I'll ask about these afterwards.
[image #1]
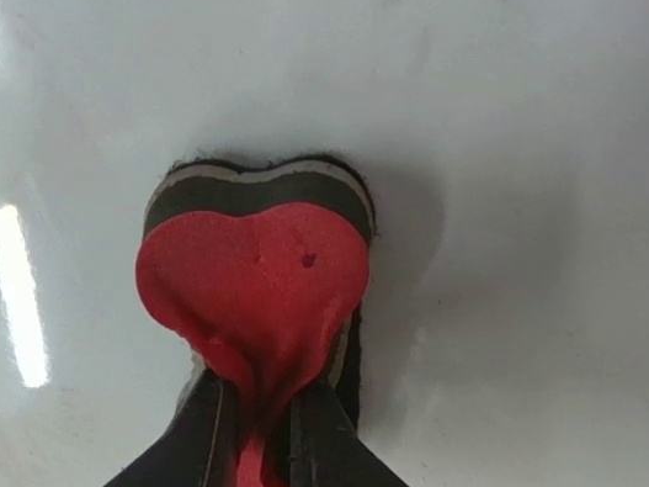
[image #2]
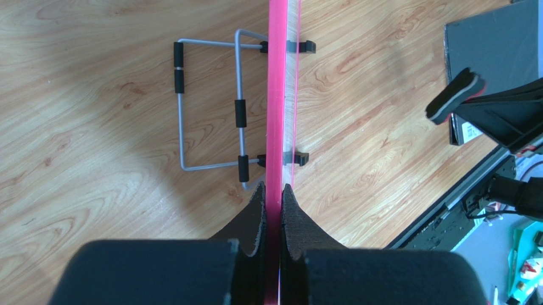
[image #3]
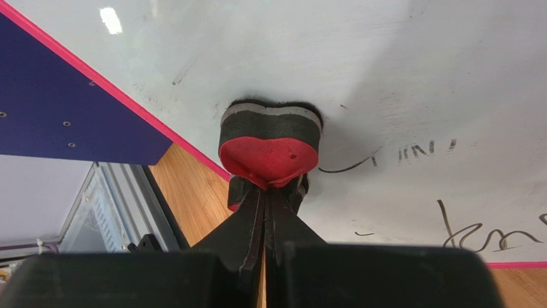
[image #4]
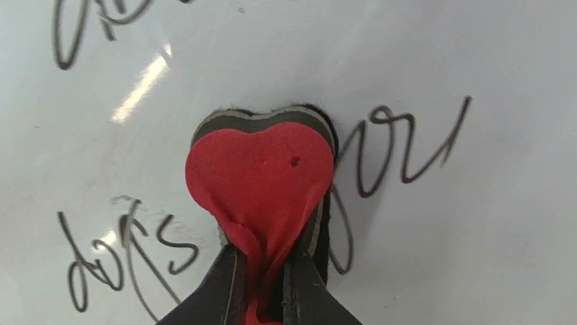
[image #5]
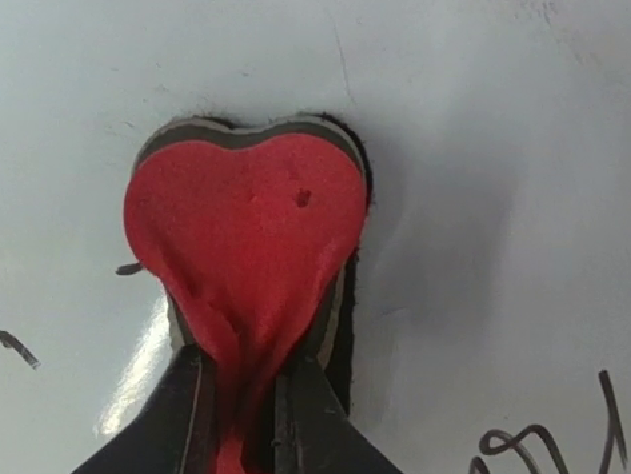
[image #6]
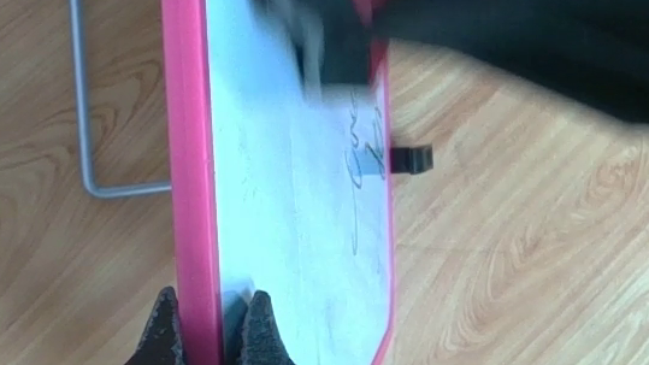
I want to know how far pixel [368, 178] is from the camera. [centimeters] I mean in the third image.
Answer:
16.7 cm
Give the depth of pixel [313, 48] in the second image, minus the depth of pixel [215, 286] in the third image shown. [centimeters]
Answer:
32.5 cm
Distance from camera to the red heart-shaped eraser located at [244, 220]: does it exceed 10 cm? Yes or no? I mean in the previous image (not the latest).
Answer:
yes
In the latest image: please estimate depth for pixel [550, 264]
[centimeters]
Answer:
47.4 cm
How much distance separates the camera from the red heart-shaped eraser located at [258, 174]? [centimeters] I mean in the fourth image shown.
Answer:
12.8 cm
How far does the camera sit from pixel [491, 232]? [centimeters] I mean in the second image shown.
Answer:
71.8 cm
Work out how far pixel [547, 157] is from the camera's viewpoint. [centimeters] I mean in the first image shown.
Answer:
13.7 cm
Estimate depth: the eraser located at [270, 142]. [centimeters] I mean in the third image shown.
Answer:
12.6 cm
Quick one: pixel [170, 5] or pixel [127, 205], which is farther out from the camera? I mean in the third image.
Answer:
pixel [127, 205]
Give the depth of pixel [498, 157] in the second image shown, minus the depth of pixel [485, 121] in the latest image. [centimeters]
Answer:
20.4 cm
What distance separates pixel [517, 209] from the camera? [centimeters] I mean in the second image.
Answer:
59.9 cm
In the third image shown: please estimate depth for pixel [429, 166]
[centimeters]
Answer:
15.6 cm
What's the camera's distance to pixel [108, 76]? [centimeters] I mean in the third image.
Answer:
13.1 cm
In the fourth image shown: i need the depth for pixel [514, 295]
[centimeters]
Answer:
17.3 cm
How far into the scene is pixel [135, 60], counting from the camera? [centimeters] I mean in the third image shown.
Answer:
12.5 cm
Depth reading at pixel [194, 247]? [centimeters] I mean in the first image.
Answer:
12.8 cm
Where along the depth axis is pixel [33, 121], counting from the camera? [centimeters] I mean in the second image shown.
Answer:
27.1 cm
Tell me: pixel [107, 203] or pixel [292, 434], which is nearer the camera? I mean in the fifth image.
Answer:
pixel [292, 434]
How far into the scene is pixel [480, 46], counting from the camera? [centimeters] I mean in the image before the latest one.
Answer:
14.7 cm
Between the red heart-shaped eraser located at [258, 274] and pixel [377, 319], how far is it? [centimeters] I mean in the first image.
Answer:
3.6 cm
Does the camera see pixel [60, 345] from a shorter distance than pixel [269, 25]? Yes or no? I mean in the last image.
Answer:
no
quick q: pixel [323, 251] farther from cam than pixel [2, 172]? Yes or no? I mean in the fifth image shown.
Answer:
no
